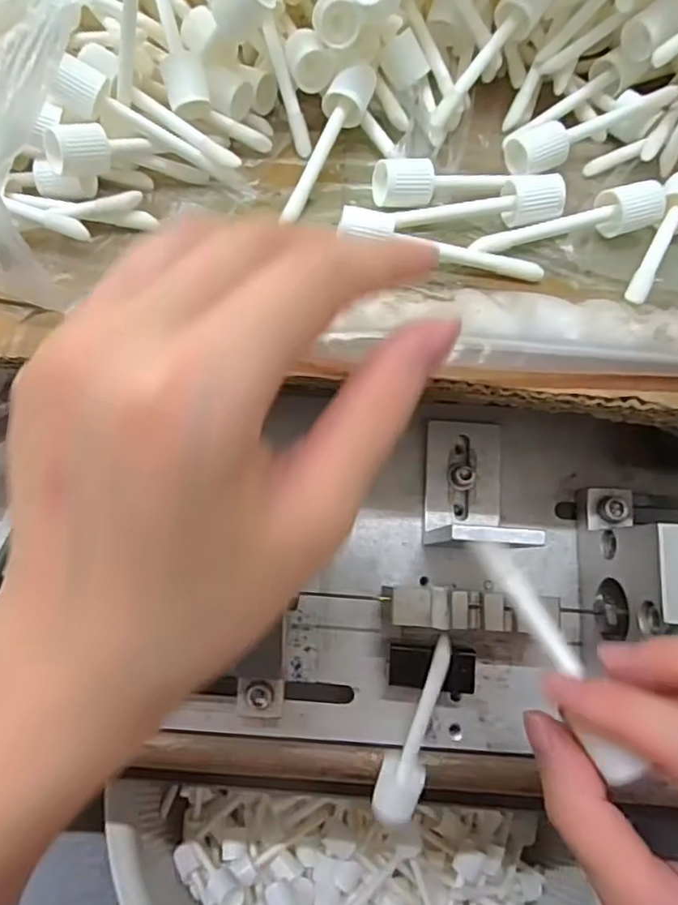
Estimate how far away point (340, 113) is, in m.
0.25
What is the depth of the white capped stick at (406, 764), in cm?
25.8
